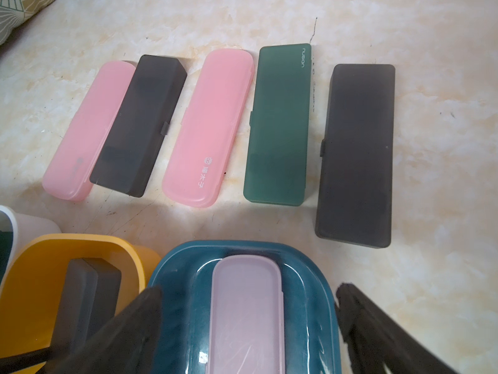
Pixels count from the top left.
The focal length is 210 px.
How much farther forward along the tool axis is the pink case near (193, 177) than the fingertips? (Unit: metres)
Approx. 0.186 m.
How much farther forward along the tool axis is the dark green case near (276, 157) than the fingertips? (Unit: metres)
Approx. 0.179 m.
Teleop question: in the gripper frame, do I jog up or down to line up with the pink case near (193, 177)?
Down.
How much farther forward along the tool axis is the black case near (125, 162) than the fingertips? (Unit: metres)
Approx. 0.211 m.
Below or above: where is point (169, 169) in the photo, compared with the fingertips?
Above.
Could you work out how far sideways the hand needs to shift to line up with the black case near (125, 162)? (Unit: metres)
Left by 0.175 m.
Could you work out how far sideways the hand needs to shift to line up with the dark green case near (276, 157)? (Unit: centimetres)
Right by 3.1 cm.
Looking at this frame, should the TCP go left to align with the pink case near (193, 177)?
Yes.
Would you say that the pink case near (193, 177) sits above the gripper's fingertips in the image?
Yes.
